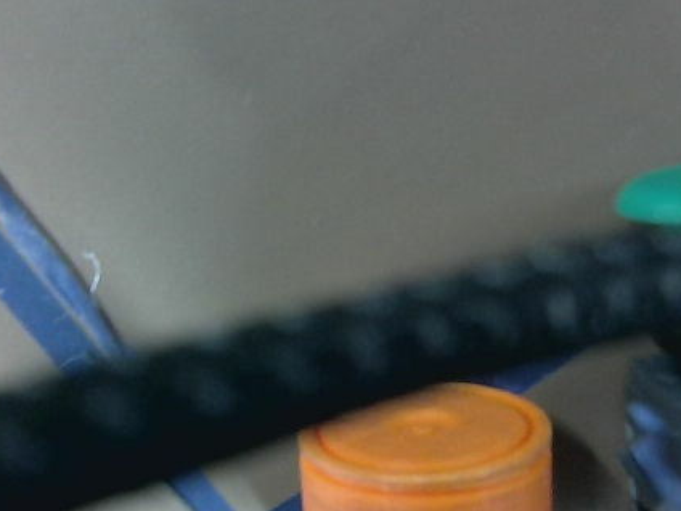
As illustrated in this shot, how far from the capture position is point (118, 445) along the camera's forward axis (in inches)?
5.99

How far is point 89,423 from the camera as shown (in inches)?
5.97

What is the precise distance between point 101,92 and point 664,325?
0.120 metres

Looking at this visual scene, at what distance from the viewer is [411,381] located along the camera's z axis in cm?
15.6

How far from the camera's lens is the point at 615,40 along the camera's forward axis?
0.149 m

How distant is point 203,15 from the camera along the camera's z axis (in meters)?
0.154

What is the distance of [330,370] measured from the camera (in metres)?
0.156

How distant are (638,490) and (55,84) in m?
0.144

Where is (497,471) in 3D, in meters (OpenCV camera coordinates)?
(0.026, 0.035, 0.119)

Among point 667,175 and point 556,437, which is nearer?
point 667,175

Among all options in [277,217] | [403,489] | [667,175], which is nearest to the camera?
[403,489]

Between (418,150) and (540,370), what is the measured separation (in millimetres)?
54

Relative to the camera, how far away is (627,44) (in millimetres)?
149

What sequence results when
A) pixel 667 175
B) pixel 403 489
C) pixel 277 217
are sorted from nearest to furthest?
1. pixel 403 489
2. pixel 667 175
3. pixel 277 217

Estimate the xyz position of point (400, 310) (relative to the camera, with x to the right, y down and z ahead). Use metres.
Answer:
(0.013, 0.012, 0.158)

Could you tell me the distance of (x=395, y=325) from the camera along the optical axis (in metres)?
0.158

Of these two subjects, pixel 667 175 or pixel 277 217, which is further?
pixel 277 217

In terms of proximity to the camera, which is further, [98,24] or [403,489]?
[98,24]

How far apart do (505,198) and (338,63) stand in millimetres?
44

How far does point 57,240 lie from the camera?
16.3 cm

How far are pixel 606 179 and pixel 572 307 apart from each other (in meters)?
0.028

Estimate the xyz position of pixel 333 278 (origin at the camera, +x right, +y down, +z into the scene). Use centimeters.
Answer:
(-0.2, 0.5, 16.0)
